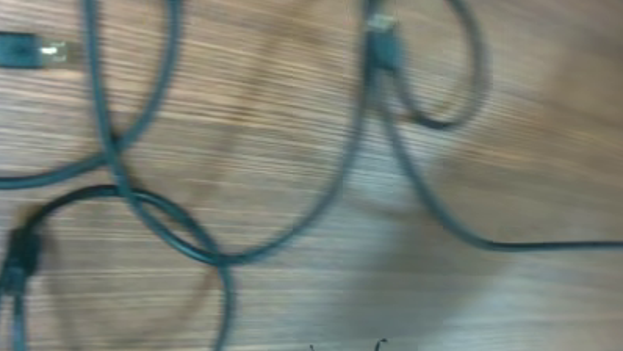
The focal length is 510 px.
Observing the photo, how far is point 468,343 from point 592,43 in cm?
25.2

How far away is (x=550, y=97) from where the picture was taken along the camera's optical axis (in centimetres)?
37.6

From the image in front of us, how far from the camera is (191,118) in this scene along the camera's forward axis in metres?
0.268

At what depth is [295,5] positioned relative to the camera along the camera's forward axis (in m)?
0.284

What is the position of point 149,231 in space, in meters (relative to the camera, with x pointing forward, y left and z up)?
(0.265, 0.083, -0.029)

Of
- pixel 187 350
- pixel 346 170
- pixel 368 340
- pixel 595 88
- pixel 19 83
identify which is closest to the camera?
pixel 19 83

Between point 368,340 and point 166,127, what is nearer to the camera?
point 166,127

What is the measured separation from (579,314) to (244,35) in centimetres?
36.5

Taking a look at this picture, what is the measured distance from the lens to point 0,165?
9.25 inches

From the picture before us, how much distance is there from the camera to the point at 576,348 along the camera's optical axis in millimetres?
428

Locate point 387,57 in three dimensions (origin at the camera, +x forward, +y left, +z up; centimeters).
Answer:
(31.2, -4.7, 7.2)

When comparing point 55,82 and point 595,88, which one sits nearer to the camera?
point 55,82

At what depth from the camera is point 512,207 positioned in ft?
1.223

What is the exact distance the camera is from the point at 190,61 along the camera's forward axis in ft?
0.868

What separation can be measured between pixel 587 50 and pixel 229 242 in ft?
1.021

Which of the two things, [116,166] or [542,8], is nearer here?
[116,166]

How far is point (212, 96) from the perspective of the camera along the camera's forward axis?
0.271 metres

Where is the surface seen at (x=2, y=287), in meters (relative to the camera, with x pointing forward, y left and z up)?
(0.239, 0.142, -0.052)

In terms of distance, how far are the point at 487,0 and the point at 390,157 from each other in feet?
0.416

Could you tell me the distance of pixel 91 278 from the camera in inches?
10.05

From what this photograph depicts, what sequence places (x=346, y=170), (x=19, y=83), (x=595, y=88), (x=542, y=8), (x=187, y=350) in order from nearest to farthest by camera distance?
(x=19, y=83) < (x=187, y=350) < (x=346, y=170) < (x=542, y=8) < (x=595, y=88)

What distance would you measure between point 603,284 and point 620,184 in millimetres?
91
